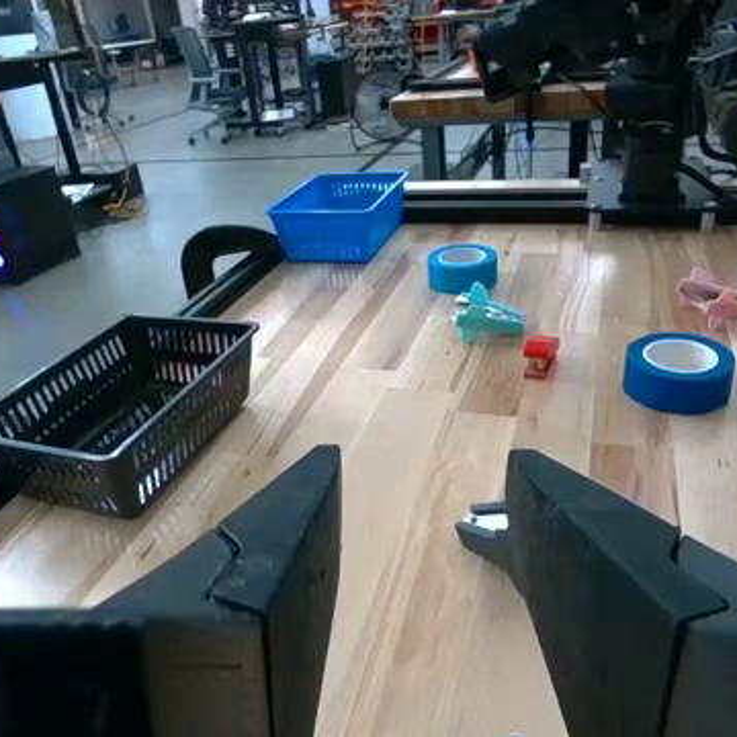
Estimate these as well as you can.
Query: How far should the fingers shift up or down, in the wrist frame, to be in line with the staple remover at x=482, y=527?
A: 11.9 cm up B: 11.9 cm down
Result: B
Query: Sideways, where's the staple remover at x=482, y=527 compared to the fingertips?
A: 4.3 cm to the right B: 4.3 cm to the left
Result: A
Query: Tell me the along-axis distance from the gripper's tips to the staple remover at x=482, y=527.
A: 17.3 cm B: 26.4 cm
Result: A
